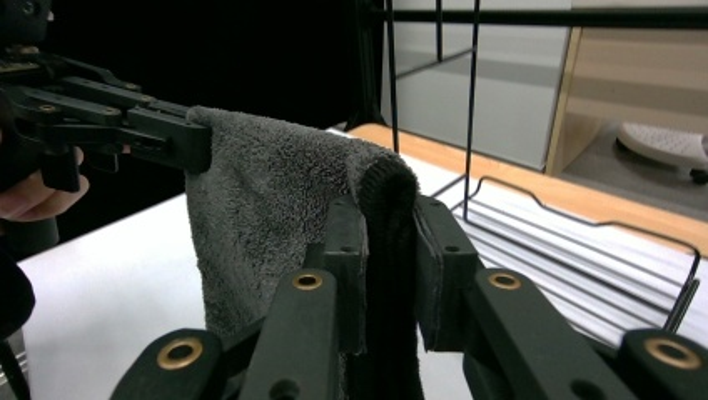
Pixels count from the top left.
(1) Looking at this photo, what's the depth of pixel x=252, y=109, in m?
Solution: 1.471
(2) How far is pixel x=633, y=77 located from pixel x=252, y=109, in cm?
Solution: 134.9
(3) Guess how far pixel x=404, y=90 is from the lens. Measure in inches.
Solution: 70.7
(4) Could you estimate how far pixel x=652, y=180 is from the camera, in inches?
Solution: 57.6
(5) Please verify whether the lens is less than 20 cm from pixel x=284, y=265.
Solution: yes
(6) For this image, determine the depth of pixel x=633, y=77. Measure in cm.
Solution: 116.4
